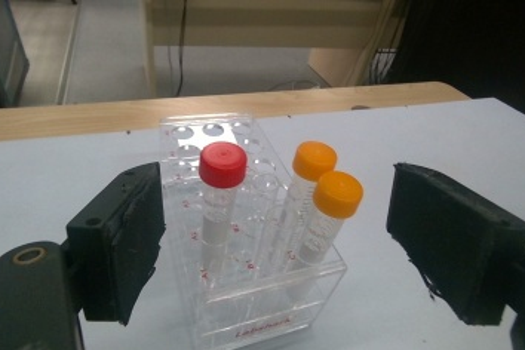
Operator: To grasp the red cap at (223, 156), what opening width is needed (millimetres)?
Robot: 20 millimetres
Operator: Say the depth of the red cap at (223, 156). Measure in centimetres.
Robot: 14.1 centimetres
